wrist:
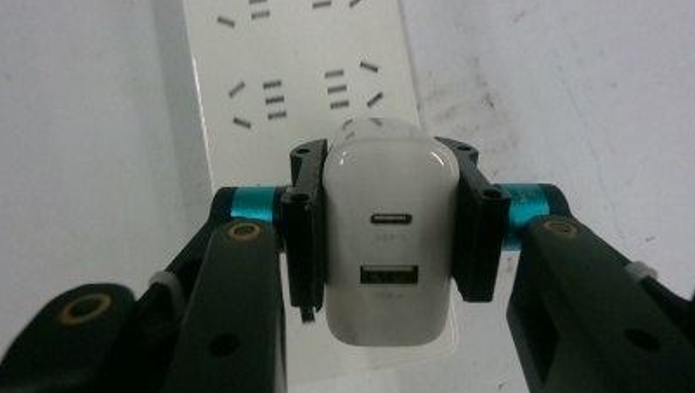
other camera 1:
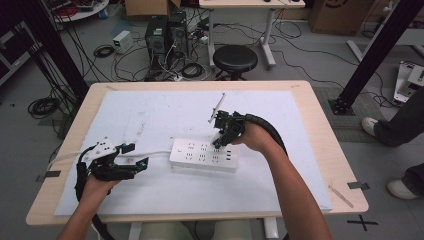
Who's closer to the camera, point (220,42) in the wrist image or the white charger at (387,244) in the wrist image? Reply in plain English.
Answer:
It looks like the white charger at (387,244) in the wrist image is nearer.
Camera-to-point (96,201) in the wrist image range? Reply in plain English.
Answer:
Depth: 17.7 centimetres.
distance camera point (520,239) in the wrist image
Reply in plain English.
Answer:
Around 8.6 centimetres.
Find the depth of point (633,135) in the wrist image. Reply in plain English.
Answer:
I'd say 17.9 centimetres.
